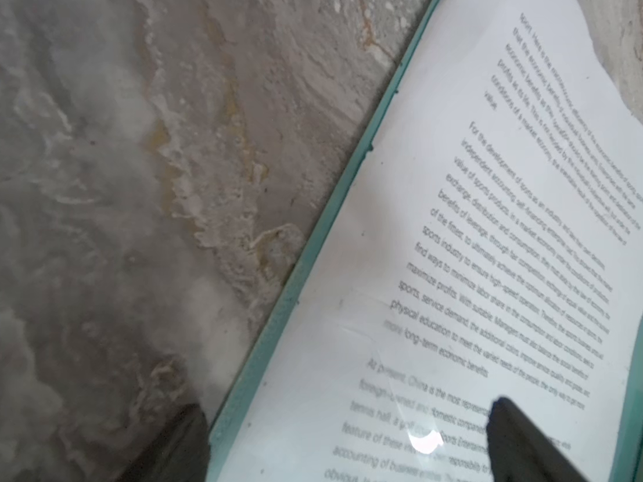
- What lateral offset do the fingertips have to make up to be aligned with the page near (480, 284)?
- right: 5.3 cm
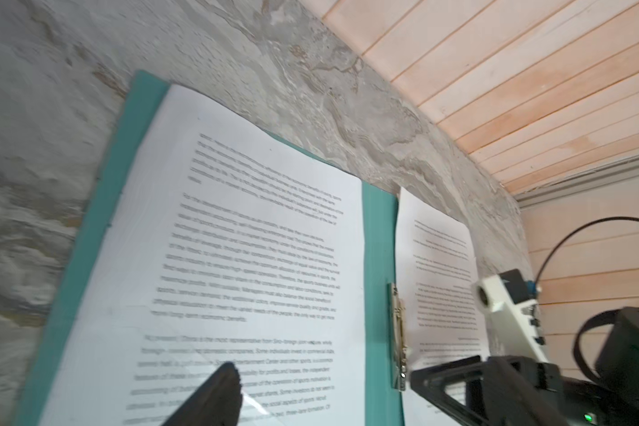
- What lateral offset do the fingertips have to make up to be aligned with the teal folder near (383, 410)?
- right: 2.3 cm
